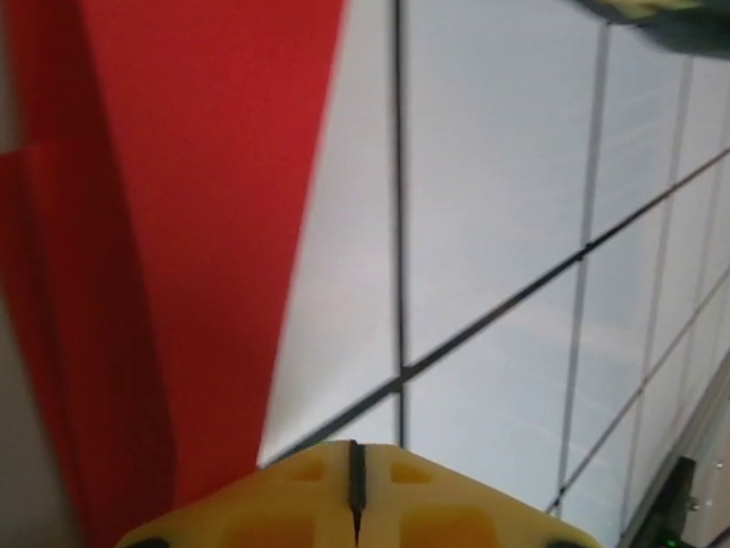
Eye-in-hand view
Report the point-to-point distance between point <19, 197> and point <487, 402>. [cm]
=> About 13.3 cm.
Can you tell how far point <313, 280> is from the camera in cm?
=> About 10.3 cm.
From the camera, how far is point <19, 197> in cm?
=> About 6.3 cm.
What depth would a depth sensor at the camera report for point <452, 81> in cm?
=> About 12.2 cm.
